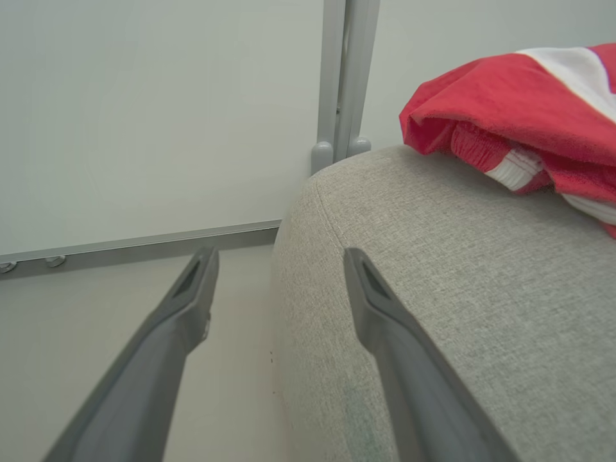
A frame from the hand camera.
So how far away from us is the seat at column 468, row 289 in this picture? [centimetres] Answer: I'd estimate 16 centimetres.
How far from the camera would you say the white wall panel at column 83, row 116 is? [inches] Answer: Its depth is about 16 inches.
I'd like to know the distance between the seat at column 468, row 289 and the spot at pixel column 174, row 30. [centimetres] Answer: Roughly 45 centimetres.
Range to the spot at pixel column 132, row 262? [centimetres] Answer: About 58 centimetres from the camera.
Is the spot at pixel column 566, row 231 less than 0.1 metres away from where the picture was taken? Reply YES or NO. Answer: NO
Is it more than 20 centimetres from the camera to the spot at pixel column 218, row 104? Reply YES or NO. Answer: YES
